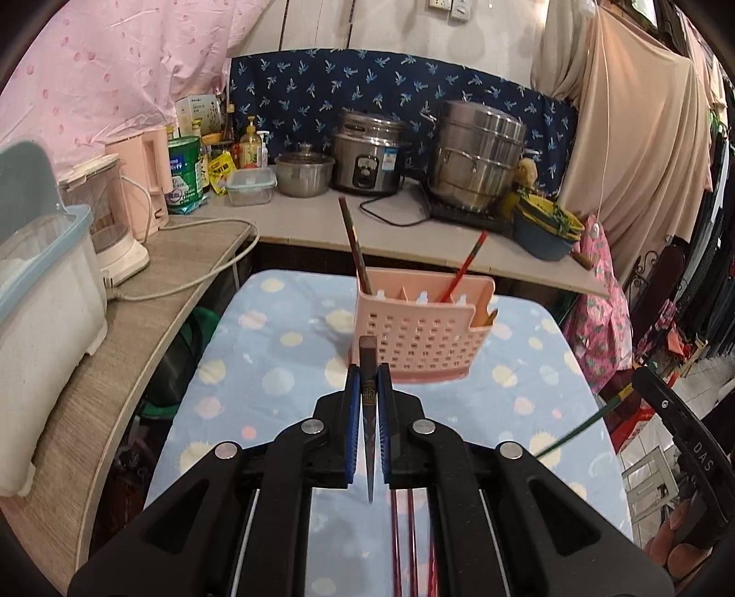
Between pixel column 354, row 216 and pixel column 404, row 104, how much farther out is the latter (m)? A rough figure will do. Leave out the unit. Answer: 0.14
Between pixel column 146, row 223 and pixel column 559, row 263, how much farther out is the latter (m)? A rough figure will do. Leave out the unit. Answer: 0.27
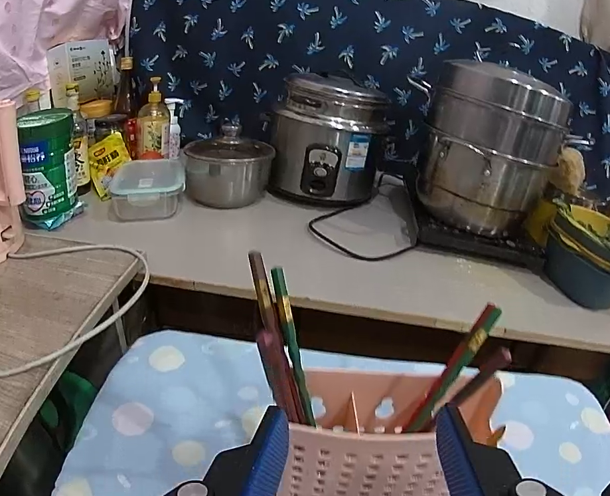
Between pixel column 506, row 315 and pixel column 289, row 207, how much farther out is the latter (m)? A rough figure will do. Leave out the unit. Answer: 0.26
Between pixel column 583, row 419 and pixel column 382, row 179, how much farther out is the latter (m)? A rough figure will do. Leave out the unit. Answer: 0.68
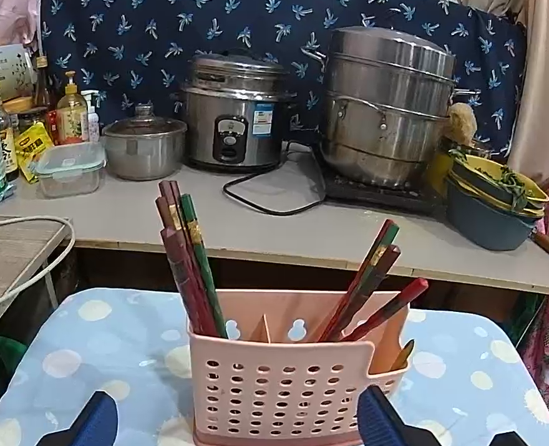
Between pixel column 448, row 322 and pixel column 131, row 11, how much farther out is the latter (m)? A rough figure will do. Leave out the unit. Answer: 0.39
